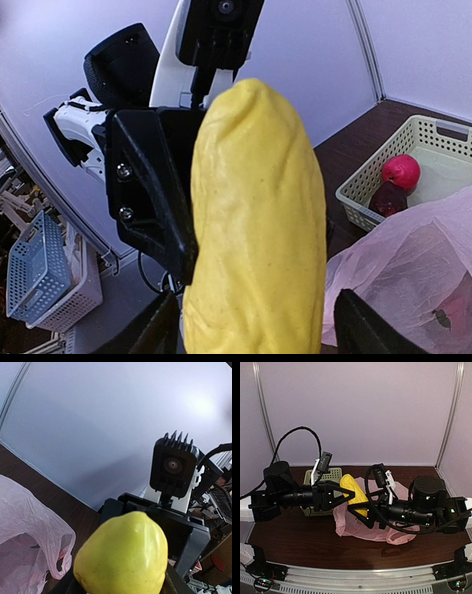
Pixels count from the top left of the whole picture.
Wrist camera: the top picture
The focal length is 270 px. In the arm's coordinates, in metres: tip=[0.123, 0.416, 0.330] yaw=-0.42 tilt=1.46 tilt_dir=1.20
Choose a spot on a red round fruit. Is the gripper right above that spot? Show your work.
Red round fruit: pixel (400, 172)
Where the gripper would land: (256, 306)
Gap right in the image ~ 0.191 m
Gap up in the image ~ 0.322 m
Image right, in the arm's axes = (cos(yaw), sin(yaw)) = (cos(-0.42), sin(-0.42)) = (0.913, -0.408)
Image up, in the arm's axes = (-sin(yaw), cos(yaw)) = (0.408, 0.913)
Move = gap right * image right + gap up * image up = 0.191 * (0.913, -0.408) + 0.322 * (0.408, 0.913) = (0.306, 0.216) m
Goal = tip + move = (0.123, 0.416) + (0.306, 0.216) = (0.429, 0.632) m
Length of the move = sqrt(0.306**2 + 0.216**2) = 0.375 m
Lined up (within 0.02 m)? 0.375 >= 0.02, so no
